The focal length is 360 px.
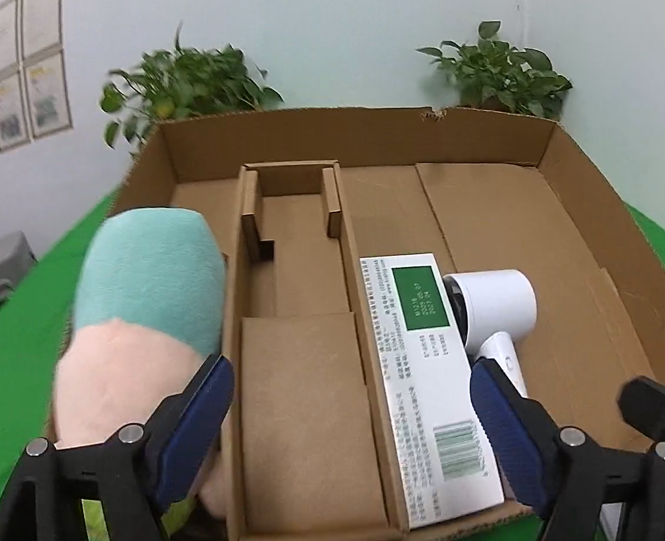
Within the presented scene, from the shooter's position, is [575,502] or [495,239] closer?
[575,502]

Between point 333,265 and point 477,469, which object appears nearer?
point 477,469

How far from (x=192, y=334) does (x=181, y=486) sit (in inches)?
4.23

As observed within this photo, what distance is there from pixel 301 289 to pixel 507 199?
263mm

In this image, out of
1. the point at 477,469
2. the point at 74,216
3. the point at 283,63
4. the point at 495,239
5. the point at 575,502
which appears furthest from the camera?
the point at 74,216

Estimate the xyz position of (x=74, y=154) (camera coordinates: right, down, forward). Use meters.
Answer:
(-1.043, -0.450, 1.122)

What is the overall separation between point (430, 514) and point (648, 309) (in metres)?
0.277

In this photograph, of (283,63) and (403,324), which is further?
(283,63)

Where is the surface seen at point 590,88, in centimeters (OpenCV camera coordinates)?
(70.1, -49.4, 70.3)

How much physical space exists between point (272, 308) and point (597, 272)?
0.323m

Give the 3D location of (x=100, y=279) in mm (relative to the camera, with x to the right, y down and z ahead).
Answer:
(-122, 6, 161)

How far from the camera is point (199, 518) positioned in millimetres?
152

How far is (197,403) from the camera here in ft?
0.291

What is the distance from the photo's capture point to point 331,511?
0.154 metres

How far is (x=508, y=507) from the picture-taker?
151 millimetres

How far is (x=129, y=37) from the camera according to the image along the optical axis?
91.4cm

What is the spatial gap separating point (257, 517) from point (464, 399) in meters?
0.139

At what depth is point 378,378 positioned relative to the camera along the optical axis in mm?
187

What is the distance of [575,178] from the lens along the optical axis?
337 mm

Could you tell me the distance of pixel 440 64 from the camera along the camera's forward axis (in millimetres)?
1039

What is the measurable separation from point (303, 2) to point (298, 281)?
3.541 ft

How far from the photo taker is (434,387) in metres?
0.208

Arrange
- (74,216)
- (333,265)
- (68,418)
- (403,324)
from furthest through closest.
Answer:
(74,216)
(333,265)
(403,324)
(68,418)
